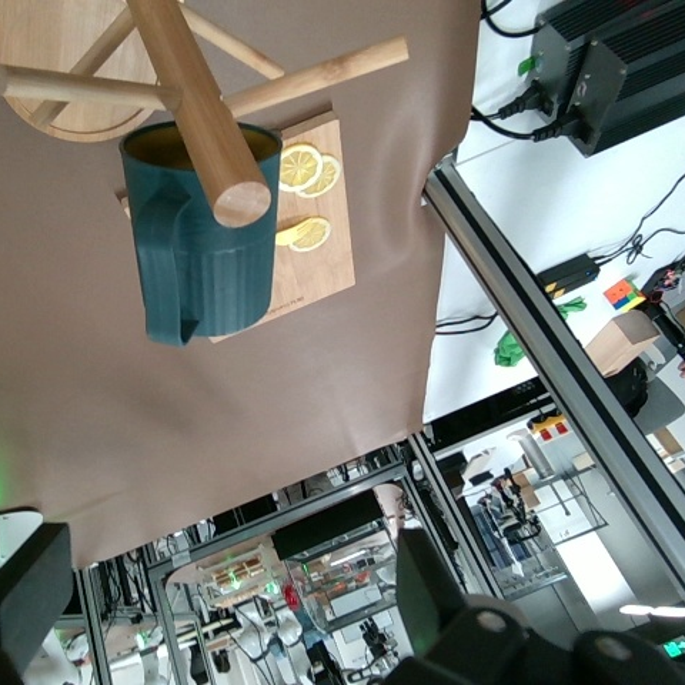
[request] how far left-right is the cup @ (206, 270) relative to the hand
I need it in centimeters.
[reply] 2.2cm left
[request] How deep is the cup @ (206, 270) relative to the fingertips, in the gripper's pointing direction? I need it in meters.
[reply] 0.119m
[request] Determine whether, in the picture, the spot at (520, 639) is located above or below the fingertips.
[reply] below
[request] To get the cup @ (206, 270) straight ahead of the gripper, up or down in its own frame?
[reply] up
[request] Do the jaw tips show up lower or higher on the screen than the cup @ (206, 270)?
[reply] lower
